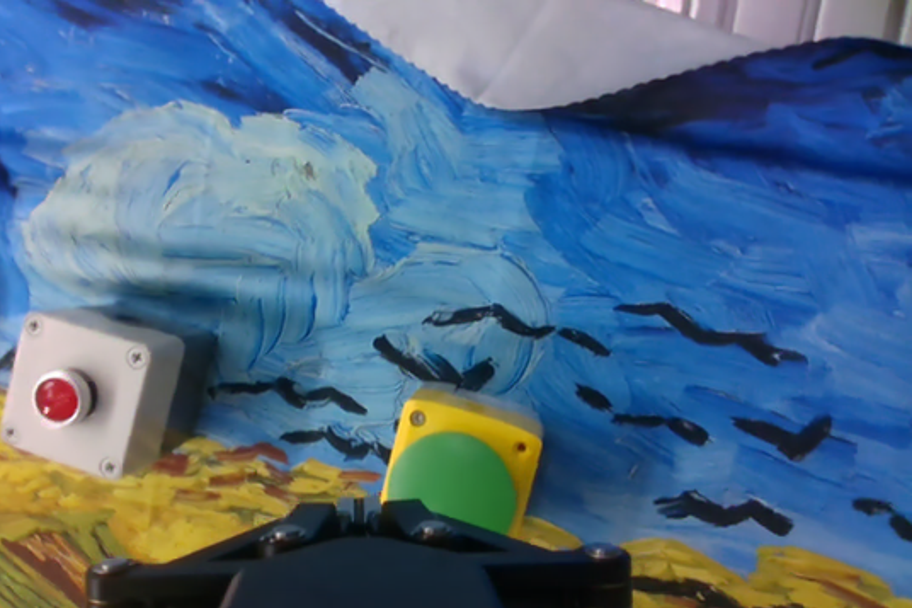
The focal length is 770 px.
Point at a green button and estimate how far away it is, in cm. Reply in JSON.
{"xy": [448, 470], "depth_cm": 35.8}
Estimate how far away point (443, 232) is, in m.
0.436
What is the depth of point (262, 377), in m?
0.463
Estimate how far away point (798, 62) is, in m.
0.385
